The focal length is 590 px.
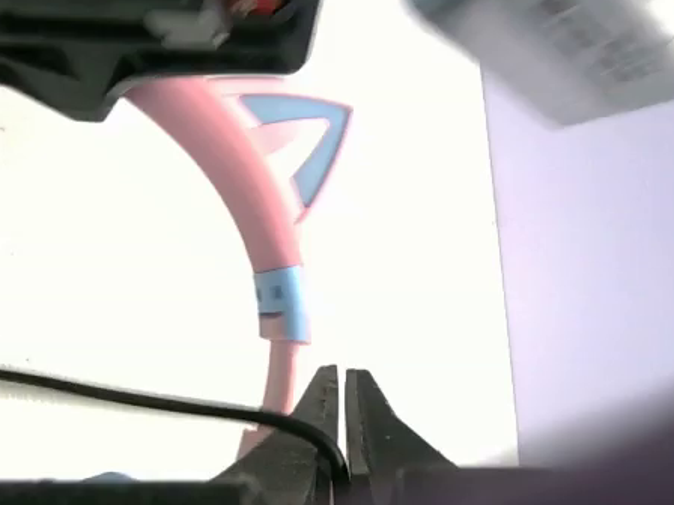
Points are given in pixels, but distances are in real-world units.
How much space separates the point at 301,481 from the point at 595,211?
0.685 meters

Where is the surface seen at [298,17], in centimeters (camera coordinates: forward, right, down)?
(9.1, -0.6, -3.6)

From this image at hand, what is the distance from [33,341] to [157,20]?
1.168ft

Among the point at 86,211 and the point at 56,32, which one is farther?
the point at 86,211

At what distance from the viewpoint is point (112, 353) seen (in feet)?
1.371

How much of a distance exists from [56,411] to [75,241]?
4.54 inches

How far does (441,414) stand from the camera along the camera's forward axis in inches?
28.19

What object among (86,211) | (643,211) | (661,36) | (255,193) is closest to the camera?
(661,36)

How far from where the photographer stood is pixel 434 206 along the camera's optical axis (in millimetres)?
677

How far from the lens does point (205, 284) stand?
0.470 meters

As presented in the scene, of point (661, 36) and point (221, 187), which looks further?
point (221, 187)

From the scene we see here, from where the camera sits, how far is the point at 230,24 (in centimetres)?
8.9

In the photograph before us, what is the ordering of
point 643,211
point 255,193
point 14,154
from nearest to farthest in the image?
point 255,193 < point 14,154 < point 643,211

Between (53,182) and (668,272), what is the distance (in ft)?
2.023

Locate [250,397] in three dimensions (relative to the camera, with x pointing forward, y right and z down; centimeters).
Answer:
(50.8, -7.5, 12.6)

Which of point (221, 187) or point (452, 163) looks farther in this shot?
point (452, 163)

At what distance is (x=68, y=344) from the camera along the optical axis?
0.396 metres

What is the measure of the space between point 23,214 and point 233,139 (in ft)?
0.865

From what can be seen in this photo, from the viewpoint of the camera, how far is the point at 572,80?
0.246 feet

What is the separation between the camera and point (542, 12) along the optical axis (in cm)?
6.5

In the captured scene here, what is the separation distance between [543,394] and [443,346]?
0.696 ft

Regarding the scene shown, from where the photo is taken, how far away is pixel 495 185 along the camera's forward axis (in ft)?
2.497

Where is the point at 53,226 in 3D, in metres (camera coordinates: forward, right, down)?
(0.386, -0.184, -0.017)
